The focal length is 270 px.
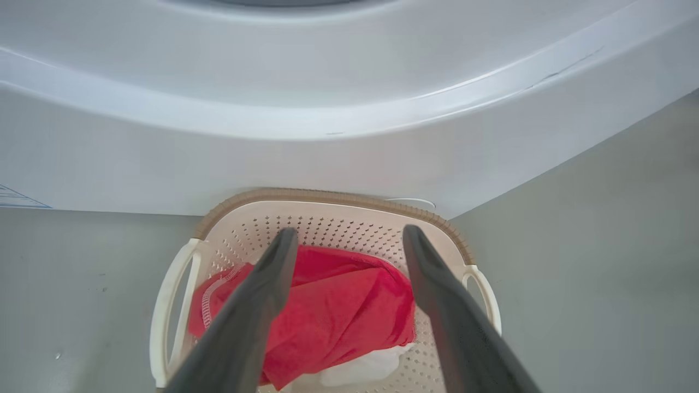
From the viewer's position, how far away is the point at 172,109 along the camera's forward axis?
0.180 meters

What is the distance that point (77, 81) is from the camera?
0.155 metres

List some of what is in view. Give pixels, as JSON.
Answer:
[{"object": "garment", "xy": [338, 311]}]

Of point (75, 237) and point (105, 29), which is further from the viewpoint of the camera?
point (75, 237)

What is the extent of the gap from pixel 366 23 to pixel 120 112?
0.558ft

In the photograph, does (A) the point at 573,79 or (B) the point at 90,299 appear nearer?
(A) the point at 573,79

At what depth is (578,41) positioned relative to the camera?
148 millimetres

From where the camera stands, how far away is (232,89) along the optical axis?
0.589 feet

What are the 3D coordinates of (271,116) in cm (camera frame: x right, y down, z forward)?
(-5.7, -6.9, 19.1)

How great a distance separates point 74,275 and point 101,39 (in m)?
0.308

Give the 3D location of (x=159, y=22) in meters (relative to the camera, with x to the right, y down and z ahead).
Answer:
(-0.103, -0.103, 0.137)

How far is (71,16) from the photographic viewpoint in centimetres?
12.6

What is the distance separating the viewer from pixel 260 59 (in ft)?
0.542

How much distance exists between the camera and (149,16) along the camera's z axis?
0.134m

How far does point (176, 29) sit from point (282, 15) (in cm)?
6.0

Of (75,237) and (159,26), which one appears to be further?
(75,237)

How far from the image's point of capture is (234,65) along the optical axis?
167 mm

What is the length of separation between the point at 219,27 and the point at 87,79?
0.311 feet
